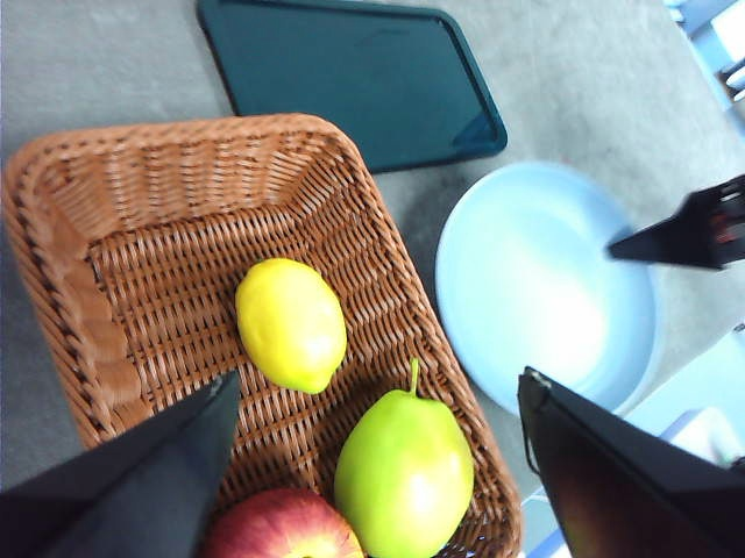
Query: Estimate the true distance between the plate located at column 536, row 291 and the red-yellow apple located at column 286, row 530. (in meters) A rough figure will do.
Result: 0.32
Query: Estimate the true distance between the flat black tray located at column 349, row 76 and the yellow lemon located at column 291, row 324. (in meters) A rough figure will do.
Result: 0.25
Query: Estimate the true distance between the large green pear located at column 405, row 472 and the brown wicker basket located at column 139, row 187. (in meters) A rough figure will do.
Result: 0.21
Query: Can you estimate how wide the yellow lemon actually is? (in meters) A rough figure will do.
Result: 0.06
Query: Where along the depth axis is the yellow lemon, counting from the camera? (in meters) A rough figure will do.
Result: 0.28
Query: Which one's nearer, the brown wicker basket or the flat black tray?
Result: brown wicker basket
